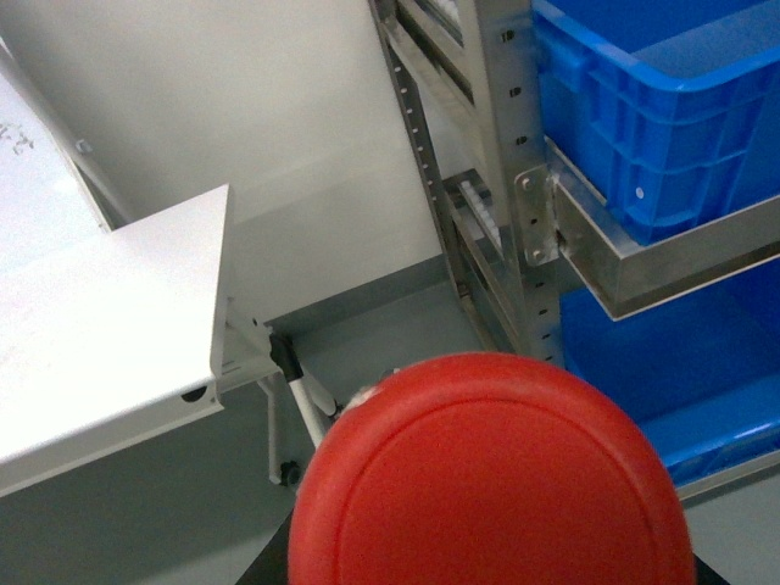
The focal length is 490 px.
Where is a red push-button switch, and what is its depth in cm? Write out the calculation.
Location: (488, 482)
Edges: (308, 468), (664, 468)
Apparent span = 664 − 308 = 356 px
True span ≈ 5.3 cm
Depth = focal length × true span / apparent span = 490 × 5.3 / 356 = 7.3 cm
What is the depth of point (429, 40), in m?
0.789
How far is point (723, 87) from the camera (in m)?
0.330
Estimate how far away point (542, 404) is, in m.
0.072
